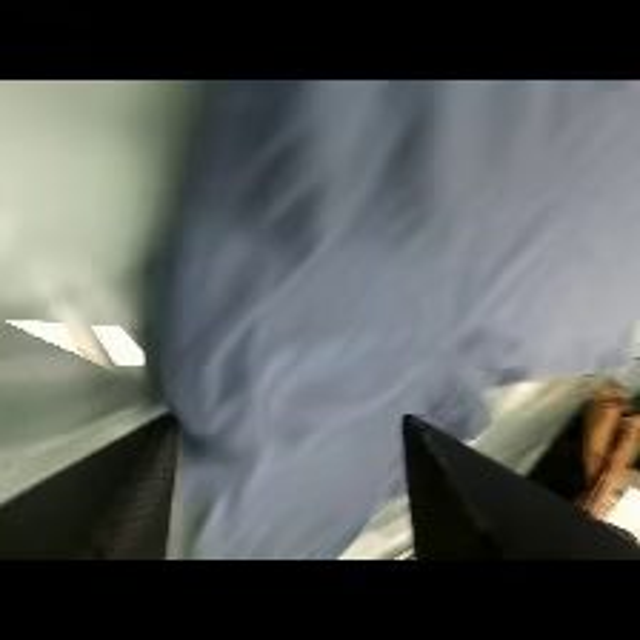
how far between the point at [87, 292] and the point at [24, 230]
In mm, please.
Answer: ~21 mm
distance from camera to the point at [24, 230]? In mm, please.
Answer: ~124 mm
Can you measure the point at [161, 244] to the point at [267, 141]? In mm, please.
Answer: ~33 mm
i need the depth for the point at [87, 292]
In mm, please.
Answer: ~142 mm
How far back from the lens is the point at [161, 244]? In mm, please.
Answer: ~149 mm
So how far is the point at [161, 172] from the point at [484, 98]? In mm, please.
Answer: ~114 mm
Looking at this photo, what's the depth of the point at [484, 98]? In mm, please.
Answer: ~205 mm
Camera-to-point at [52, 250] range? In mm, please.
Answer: ~131 mm
